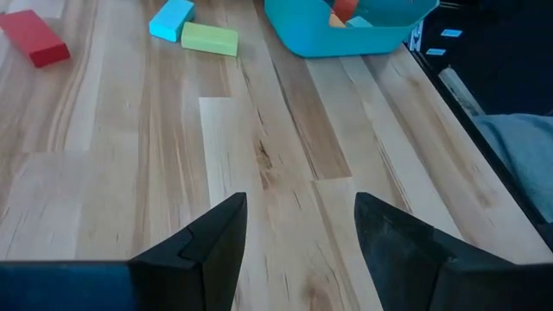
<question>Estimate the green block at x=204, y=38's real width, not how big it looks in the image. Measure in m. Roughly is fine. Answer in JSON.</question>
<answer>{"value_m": 0.03}</answer>
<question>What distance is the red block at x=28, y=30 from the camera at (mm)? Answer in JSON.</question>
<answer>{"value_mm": 255}</answer>
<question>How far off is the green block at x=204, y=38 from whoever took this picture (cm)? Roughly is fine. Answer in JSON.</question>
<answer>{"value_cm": 31}</answer>
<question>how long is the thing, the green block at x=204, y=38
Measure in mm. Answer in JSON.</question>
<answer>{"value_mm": 60}</answer>
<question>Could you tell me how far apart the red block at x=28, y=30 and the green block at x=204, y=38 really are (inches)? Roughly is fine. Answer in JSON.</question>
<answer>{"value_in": 6}</answer>
